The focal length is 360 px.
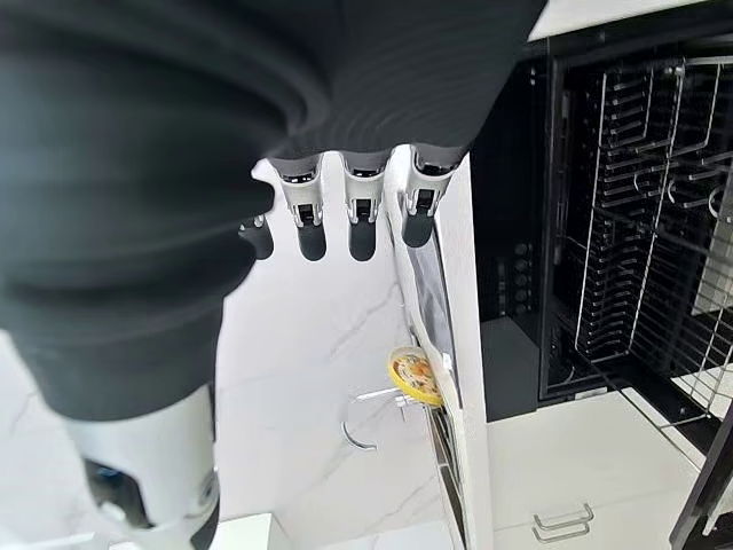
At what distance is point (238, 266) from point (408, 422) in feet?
4.363

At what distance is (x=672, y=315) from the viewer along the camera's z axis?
1.795 feet

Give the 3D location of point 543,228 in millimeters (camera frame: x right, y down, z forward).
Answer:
(247, -81, 460)

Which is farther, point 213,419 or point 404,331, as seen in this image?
point 404,331

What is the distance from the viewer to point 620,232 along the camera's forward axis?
486 mm

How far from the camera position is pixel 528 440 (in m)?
0.703

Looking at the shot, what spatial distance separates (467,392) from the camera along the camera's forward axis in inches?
20.76

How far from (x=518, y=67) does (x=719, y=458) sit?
391mm

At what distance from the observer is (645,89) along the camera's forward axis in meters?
0.388

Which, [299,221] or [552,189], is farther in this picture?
[552,189]

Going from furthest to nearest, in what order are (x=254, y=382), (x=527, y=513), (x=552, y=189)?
(x=254, y=382) → (x=527, y=513) → (x=552, y=189)

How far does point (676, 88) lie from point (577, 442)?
61.6cm

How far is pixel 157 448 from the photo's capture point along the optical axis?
0.058 m

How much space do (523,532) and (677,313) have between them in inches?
26.42

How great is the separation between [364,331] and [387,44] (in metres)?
1.059

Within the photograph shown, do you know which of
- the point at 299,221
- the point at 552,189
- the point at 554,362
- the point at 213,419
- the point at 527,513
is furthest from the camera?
the point at 527,513

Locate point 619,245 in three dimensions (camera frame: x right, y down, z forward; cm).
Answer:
(37.1, -6.4, 49.7)

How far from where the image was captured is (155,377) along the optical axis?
5.7cm

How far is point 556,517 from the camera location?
2.791 ft

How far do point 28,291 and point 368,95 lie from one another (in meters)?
0.066

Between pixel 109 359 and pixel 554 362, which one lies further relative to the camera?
pixel 554 362

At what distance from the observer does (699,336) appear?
1.832 feet

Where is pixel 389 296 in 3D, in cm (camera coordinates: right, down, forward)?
(12.1, 1.1, 105.4)
